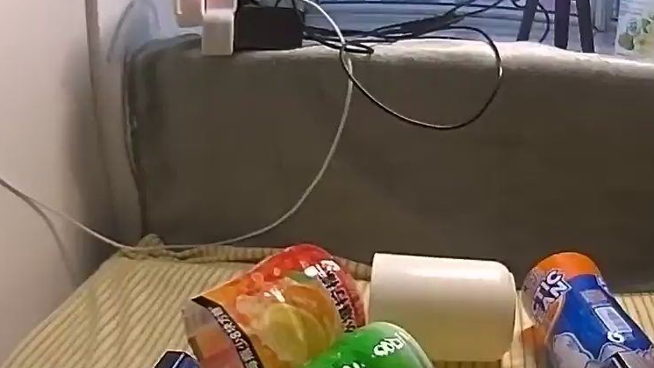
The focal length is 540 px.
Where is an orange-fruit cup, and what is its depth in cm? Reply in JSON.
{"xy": [270, 314], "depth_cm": 29.7}
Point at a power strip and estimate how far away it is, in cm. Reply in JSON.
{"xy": [218, 10], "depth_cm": 45.9}
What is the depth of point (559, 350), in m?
0.32
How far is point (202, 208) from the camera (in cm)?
51.6
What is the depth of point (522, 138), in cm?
46.8
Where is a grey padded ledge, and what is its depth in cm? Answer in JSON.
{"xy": [586, 143], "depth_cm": 46.5}
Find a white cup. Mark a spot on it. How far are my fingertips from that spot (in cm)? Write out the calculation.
Where the fingertips would meet: at (400, 349), depth ≈ 13.1 cm
White cup: at (441, 305), depth ≈ 34.0 cm
Forward = object depth - fingertip depth = 34.0 - 13.1 = 20.9 cm
Right of the fingertips ≈ 2.6 cm
Down from the fingertips ≈ 2.7 cm
Distance = sqrt(forward^2 + right^2 + down^2) = sqrt(20.9^2 + 2.6^2 + 2.7^2) = 21.2 cm
